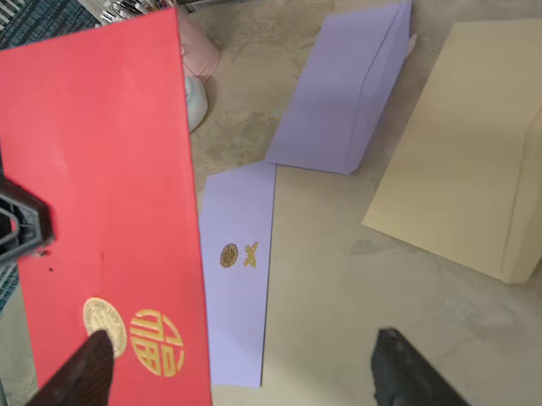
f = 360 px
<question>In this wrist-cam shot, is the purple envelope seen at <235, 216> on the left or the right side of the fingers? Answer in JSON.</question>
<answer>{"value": "left"}</answer>
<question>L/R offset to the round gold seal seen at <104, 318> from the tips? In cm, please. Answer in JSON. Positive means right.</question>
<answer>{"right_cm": -6.2}</answer>
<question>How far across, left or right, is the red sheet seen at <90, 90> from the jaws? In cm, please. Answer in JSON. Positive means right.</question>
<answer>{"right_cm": -6.6}</answer>
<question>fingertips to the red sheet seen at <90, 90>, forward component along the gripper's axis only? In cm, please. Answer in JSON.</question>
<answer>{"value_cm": 8.6}</answer>
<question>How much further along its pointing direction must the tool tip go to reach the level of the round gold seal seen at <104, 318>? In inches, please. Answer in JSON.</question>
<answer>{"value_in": 1.9}</answer>
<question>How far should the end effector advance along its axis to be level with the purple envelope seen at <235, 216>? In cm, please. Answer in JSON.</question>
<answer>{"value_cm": 28.3}</answer>
